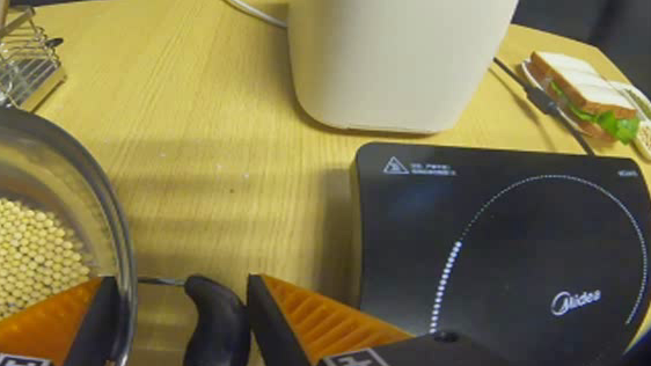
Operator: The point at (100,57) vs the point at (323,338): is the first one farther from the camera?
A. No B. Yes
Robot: B. Yes
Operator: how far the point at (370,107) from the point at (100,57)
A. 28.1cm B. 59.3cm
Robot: A. 28.1cm
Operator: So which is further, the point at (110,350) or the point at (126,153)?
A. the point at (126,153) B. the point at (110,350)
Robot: A. the point at (126,153)
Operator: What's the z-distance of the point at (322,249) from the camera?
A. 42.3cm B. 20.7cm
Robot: B. 20.7cm
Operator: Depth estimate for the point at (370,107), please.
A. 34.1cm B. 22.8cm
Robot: B. 22.8cm
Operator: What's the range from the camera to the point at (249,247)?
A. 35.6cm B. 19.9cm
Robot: B. 19.9cm
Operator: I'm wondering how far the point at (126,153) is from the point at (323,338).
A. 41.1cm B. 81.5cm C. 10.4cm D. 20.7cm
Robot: D. 20.7cm
